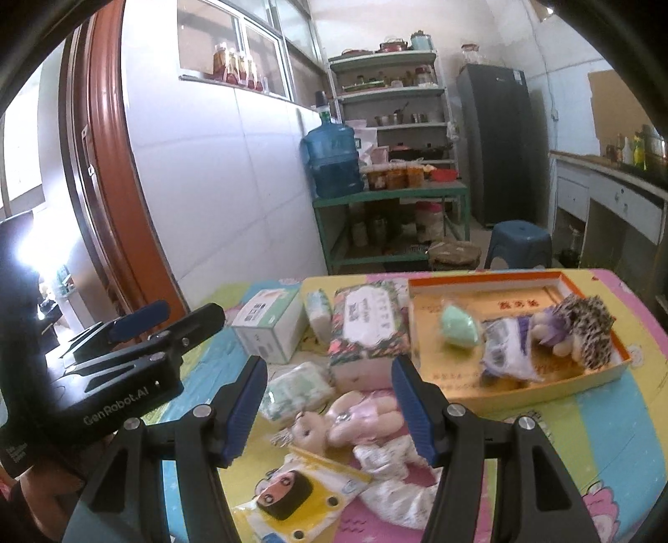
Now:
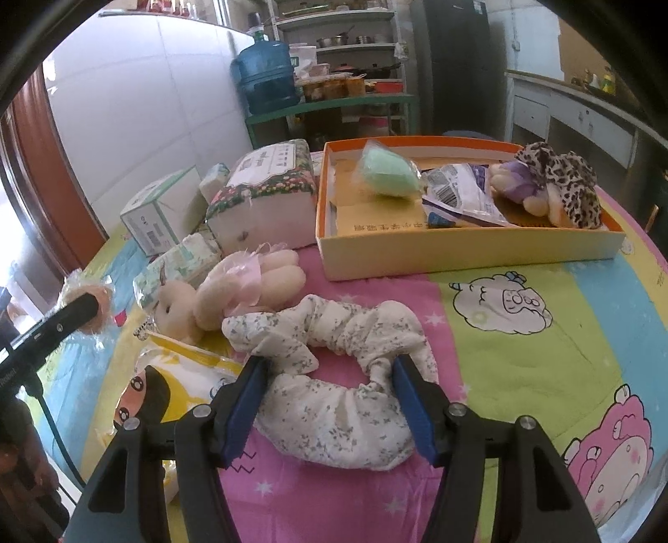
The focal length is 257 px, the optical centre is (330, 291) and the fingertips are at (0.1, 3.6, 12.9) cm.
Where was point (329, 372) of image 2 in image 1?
[414, 477]
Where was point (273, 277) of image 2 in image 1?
[385, 421]
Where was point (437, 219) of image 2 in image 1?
[489, 374]
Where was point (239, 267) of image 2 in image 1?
[364, 414]
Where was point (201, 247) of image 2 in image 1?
[318, 378]
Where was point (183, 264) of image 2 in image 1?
[305, 391]
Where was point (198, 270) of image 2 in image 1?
[320, 399]
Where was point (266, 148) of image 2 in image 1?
[363, 291]
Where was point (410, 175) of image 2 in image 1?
[474, 336]
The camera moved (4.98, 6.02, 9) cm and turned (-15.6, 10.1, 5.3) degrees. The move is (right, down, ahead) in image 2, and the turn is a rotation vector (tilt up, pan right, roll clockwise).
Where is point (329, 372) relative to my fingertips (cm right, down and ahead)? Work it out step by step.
Match in image 1: (414, 477)
Lens distortion: too large to triangulate
Depth by eye ≈ 12.5 cm
Right of the camera ≈ -0.1 cm
Down from the camera ≈ 4.1 cm
Offset = (right, down, depth) − fingertips = (-0.1, 4.1, 12.5) − (0.1, 3.6, 12.9) = (-0.2, 0.5, -0.4) cm
Between the fingers? yes
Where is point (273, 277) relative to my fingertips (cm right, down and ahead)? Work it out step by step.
Match in image 1: (385, 421)
Lens distortion: too large to triangulate
Depth by eye ≈ 14.2 cm
Right of the camera = (x − centre x) × depth / focal length = (273 − 330) × 14.2 / 257 = -3.1 cm
Down from the camera = (y − centre y) × depth / focal length = (277 − 291) × 14.2 / 257 = -0.8 cm
Offset = (right, down, depth) − fingertips = (-3.1, -0.8, 14.2) − (0.1, 3.6, 12.9) = (-3.2, -4.4, 1.3) cm
Between the fingers? no
